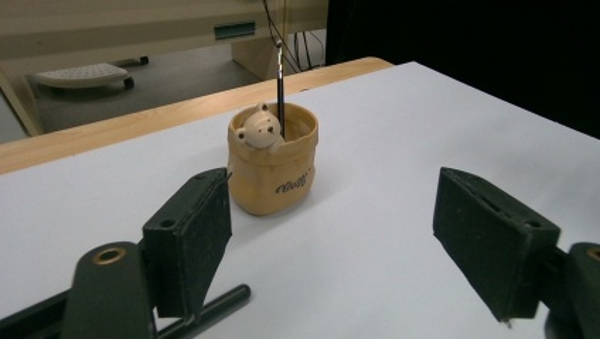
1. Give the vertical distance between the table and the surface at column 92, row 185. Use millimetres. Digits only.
0
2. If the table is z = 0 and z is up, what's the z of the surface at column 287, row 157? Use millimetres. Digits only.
64
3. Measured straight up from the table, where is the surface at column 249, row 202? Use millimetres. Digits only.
20
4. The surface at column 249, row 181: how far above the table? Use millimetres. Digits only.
41
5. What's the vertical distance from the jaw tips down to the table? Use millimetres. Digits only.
139
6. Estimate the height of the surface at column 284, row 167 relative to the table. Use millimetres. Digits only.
55
